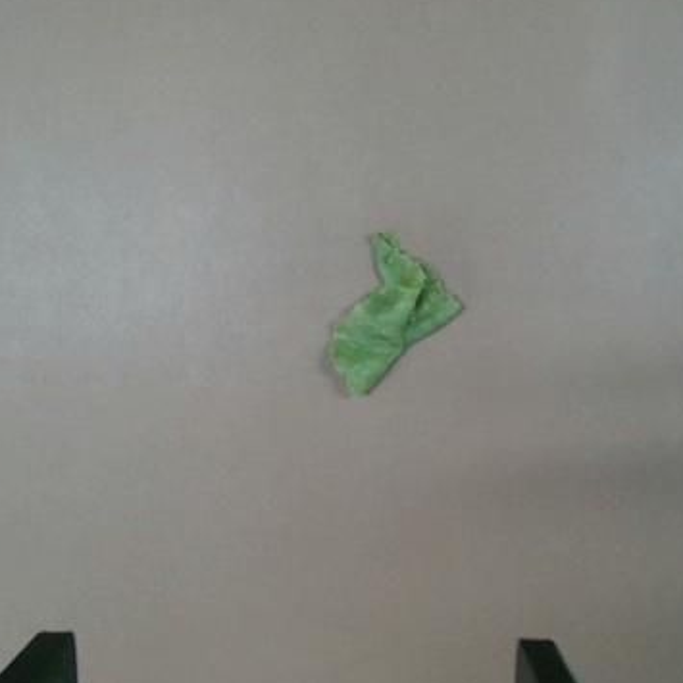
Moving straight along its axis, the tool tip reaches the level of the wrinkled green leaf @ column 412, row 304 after 43.1cm.
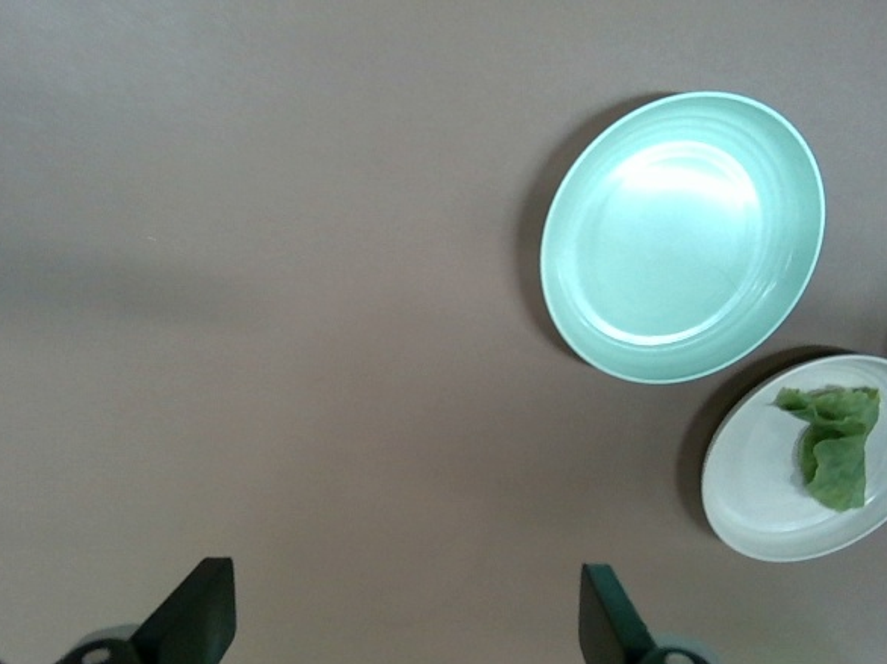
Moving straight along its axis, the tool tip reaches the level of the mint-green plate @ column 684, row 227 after 26.2cm.
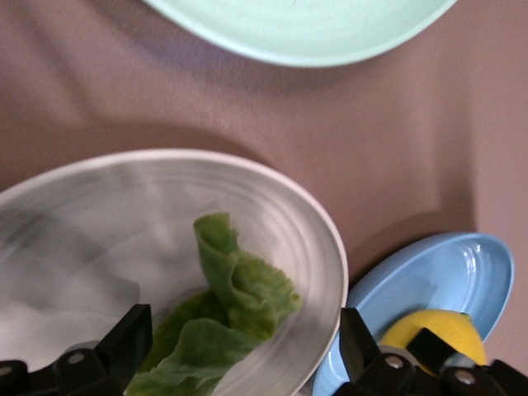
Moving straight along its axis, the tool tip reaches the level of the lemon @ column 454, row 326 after 6.1cm.
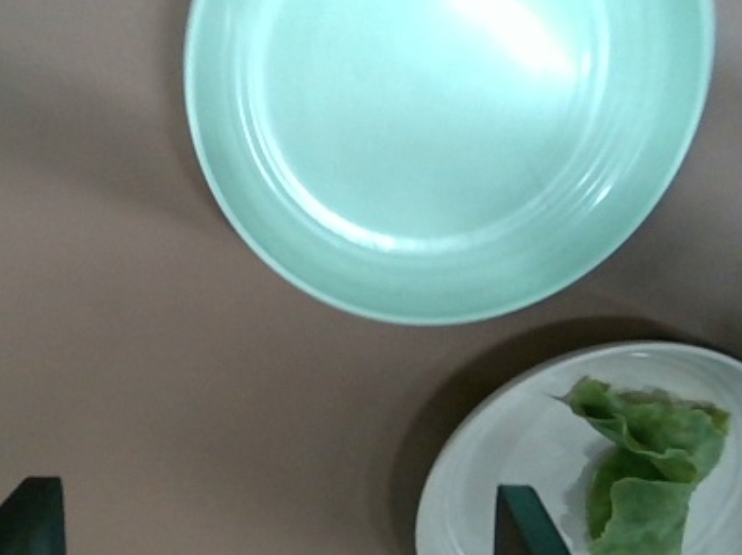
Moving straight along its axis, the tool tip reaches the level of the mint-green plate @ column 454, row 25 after 13.4cm.
